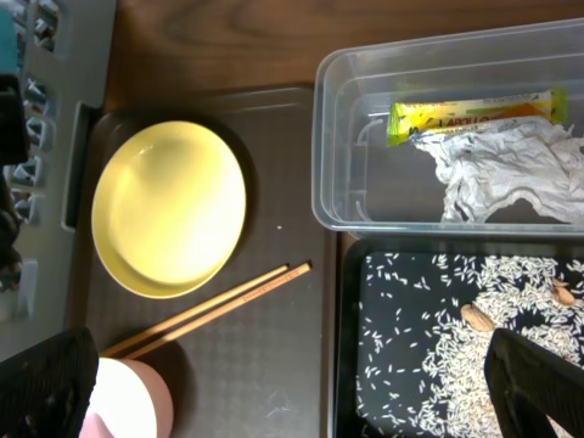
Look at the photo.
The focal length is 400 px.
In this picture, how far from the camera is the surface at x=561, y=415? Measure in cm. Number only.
7.1
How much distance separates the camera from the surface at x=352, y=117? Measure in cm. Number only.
34.9
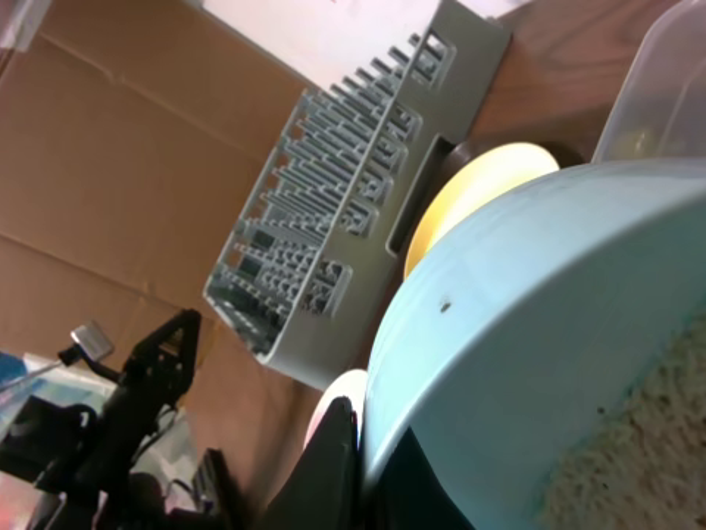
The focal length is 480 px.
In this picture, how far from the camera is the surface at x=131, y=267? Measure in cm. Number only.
102.7
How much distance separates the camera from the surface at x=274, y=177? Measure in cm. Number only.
96.2
